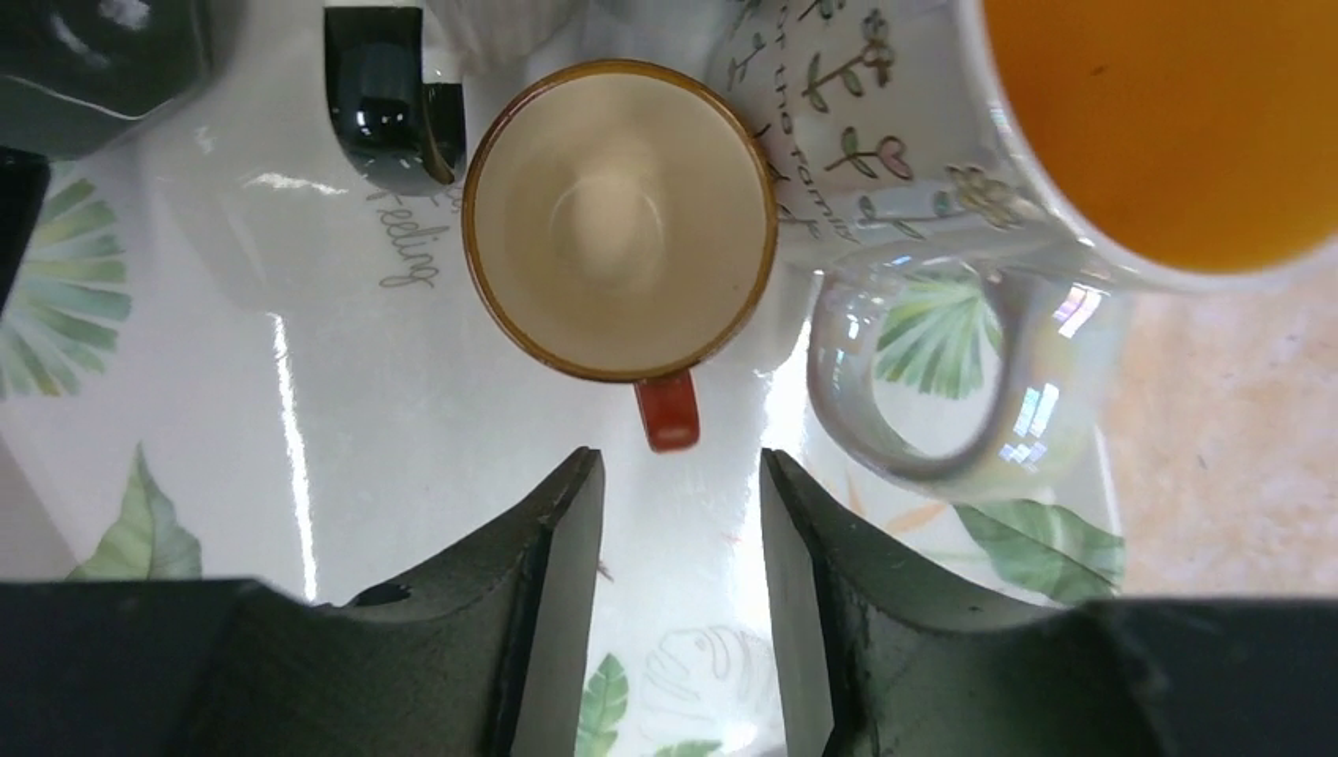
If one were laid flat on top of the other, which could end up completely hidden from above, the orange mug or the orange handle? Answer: The orange handle.
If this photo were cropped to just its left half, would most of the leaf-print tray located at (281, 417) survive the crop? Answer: Yes.
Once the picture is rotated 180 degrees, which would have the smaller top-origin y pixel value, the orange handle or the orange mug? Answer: The orange handle.
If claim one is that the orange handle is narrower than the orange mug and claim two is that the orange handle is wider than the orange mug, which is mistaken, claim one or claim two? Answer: Claim two.
